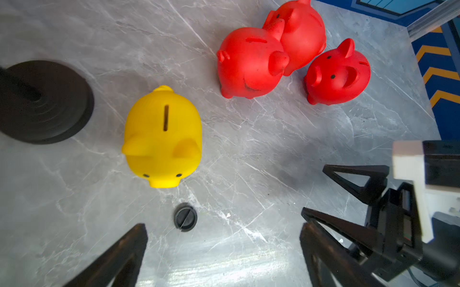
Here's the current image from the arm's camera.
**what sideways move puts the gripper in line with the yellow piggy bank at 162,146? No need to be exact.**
My estimate is 3 in to the left.

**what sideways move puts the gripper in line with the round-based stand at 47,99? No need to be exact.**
My estimate is 10 in to the left.

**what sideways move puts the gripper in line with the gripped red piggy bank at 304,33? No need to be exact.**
My estimate is 5 in to the right.

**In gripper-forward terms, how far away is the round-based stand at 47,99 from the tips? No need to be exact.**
The round-based stand at 47,99: 6 in.

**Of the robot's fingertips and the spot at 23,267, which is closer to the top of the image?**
The robot's fingertips are closer to the top edge than the spot at 23,267.

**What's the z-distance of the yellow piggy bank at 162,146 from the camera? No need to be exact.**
It's 7 in away.

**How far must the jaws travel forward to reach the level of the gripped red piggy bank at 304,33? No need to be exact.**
Estimated 11 in.

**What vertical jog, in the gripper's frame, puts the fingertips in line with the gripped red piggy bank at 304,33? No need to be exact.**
Estimate: 5 in up.

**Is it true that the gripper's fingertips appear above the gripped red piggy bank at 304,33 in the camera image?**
No.

